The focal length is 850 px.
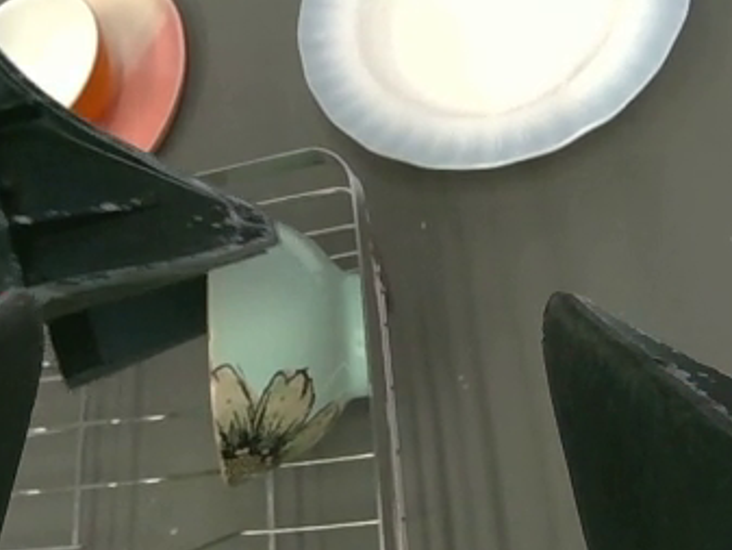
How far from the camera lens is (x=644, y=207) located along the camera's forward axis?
422 mm

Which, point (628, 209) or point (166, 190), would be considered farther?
point (628, 209)

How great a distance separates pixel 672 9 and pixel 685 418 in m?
0.359

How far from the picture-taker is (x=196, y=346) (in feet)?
1.570

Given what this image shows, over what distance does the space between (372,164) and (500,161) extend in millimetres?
92

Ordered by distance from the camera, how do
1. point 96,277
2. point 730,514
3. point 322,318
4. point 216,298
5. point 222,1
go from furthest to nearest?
point 222,1, point 322,318, point 216,298, point 96,277, point 730,514

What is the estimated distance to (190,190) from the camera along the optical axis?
255 millimetres

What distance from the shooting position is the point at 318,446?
0.436m

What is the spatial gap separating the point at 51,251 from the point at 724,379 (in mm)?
187

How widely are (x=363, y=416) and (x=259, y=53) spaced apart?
24.3 centimetres

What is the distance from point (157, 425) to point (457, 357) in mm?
170

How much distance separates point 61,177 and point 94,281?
0.111ft

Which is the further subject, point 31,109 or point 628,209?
point 628,209

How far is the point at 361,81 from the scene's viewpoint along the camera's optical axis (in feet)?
1.505

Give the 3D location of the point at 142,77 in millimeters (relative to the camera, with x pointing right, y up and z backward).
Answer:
(-149, 131, -549)

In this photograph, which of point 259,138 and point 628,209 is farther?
point 259,138

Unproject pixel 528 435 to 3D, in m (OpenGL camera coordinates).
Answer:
(0.075, -0.073, -0.407)

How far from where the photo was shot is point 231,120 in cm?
52.2

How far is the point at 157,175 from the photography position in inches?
9.98

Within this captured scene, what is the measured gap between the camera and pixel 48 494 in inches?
18.85

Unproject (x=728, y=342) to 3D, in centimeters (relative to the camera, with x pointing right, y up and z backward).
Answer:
(16.1, -2.9, -39.2)

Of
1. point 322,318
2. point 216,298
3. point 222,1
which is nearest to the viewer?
point 216,298

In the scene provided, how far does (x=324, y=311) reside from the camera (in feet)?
1.140
